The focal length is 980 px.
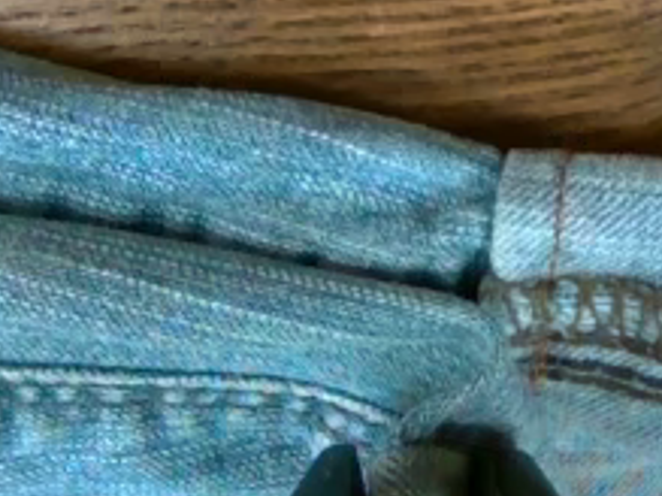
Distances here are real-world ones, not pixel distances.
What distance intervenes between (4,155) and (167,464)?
3.8cm

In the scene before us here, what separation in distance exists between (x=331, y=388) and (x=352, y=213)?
0.76 inches

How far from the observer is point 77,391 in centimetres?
11.2

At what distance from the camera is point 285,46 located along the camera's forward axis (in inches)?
4.03

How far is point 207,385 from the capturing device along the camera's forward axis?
4.35 inches

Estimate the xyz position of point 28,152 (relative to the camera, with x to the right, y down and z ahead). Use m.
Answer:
(-0.031, -0.010, 0.106)

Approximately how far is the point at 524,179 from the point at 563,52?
14 millimetres

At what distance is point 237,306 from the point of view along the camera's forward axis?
0.349ft

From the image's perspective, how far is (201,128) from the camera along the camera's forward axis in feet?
0.336

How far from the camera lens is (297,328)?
0.107 meters

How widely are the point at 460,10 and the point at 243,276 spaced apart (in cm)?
3.6

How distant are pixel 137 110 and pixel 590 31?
0.048 metres

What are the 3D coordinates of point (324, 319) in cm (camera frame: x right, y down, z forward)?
(0.0, 0.7, 10.6)

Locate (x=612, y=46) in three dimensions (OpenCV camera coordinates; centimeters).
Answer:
(3.0, -2.1, 9.9)

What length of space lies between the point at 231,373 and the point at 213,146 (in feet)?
0.082

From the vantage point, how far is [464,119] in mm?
103

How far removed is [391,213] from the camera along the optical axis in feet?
0.340

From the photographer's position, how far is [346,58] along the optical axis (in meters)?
0.102
